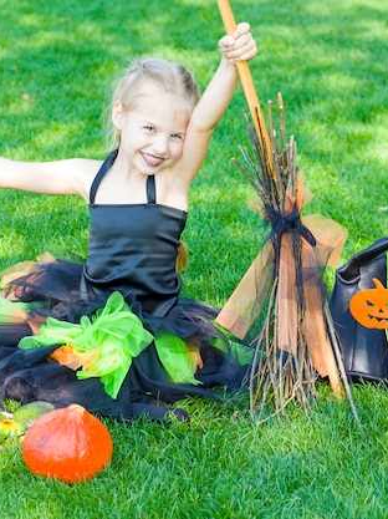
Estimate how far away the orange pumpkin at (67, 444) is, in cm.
268.9
